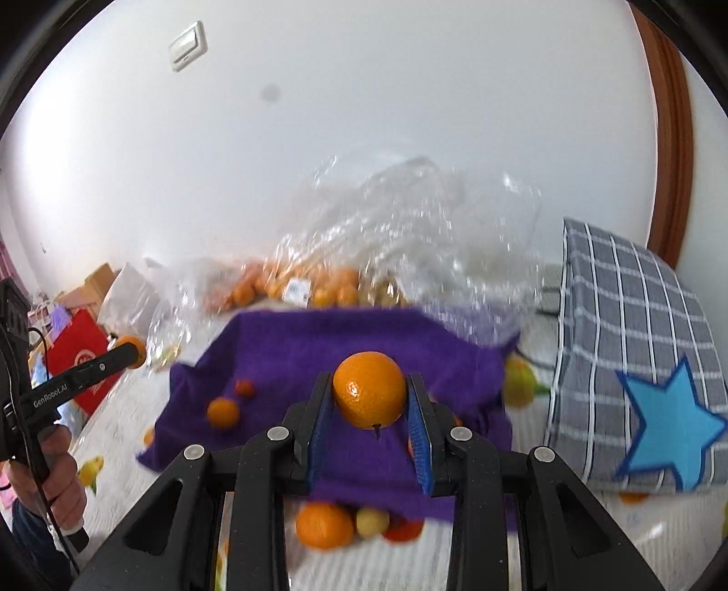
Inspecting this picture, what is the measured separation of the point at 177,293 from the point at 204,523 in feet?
1.321

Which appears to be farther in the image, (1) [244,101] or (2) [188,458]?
(1) [244,101]

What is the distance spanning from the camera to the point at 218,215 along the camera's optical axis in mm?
483

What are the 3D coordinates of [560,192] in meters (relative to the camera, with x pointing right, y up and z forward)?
(0.296, 0.181, 0.332)

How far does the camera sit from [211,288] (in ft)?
1.371

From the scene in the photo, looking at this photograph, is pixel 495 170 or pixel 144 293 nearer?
pixel 495 170

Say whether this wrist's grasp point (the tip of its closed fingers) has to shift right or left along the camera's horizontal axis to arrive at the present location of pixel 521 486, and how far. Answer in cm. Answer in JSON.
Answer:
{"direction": "right", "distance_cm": 4.4}

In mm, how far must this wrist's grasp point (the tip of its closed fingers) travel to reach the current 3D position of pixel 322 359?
192

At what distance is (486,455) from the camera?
0.067m

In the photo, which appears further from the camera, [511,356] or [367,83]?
[367,83]

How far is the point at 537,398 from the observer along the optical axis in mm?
219

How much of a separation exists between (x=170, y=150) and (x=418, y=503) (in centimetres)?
67.8

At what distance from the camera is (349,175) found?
15.43 inches

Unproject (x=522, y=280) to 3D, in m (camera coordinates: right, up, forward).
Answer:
(0.155, 0.029, 0.253)

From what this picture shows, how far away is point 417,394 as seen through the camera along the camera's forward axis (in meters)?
0.101

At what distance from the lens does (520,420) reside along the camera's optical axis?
0.207m

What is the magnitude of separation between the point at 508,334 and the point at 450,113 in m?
0.304

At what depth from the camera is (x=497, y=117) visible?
0.293 m

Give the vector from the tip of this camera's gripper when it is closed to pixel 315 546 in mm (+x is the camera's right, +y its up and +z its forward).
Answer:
(-37, -122, 6)

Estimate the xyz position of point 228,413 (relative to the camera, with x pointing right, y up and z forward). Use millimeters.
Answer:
(-138, -103, 237)

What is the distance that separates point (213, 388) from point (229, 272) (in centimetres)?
23.4

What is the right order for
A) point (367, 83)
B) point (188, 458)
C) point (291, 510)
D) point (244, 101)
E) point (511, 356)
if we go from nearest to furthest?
point (188, 458) < point (291, 510) < point (511, 356) < point (367, 83) < point (244, 101)

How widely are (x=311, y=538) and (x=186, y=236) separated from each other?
63.5cm

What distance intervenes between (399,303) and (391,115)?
0.268 metres

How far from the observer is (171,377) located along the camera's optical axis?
26.7 centimetres

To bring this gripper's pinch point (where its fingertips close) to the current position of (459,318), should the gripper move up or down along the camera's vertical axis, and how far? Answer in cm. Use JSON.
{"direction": "up", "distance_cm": 2.8}

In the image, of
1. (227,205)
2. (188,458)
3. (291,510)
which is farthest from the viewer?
(227,205)
